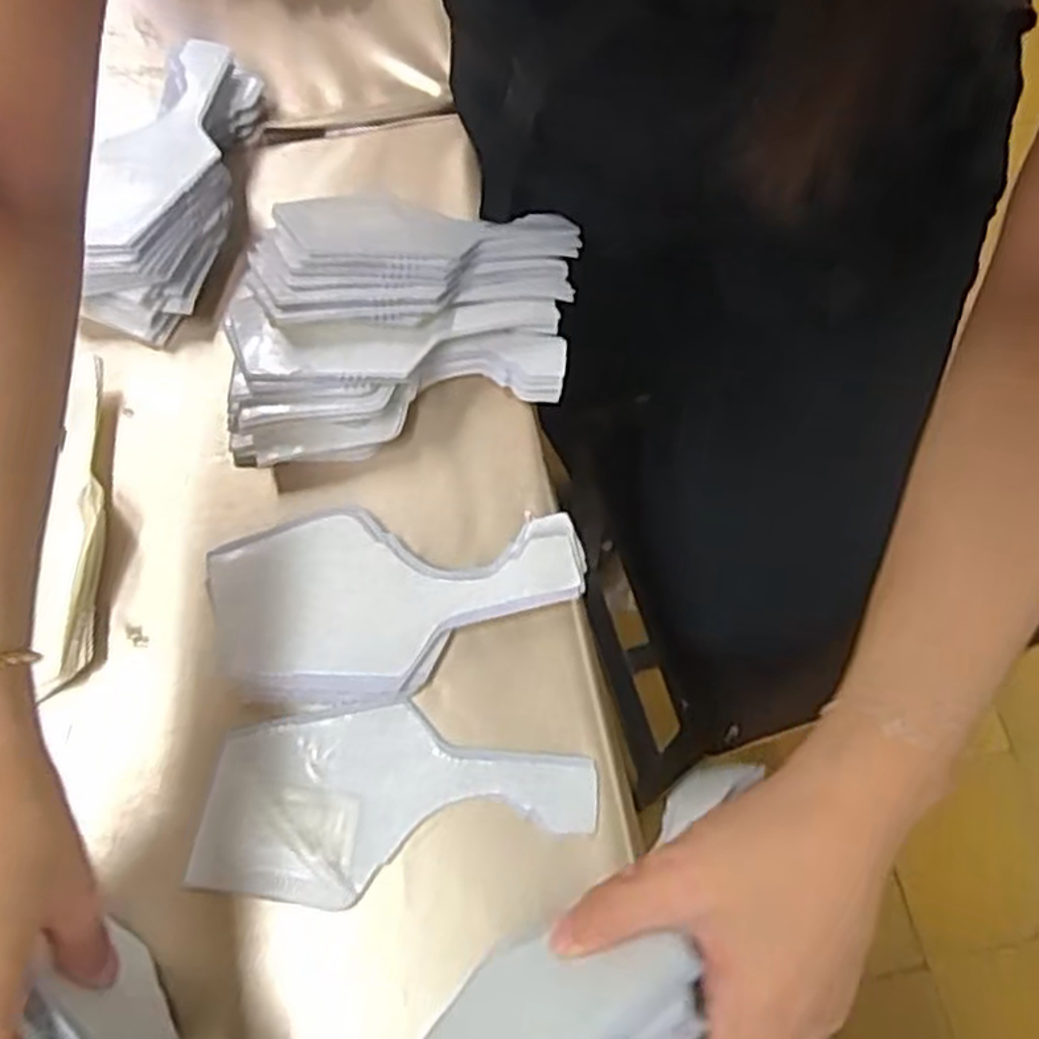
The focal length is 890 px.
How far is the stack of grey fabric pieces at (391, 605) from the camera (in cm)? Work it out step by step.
Opposite edges: (213, 624), (585, 571)
Real size ≈ 19.5 cm
Size in pixels = √((585 - 213)² + (624 - 571)²) = 376 px
Depth = focal length · real size / size in pixels = 890 · 19.5 / 376 = 46.2 cm
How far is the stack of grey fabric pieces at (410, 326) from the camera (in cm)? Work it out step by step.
Opposite edges: (227, 339), (565, 341)
Real size ≈ 19.9 cm
Size in pixels = √((565 - 227)² + (341 - 339)²) = 338 px
Depth = focal length · real size / size in pixels = 890 · 19.9 / 338 = 52.4 cm
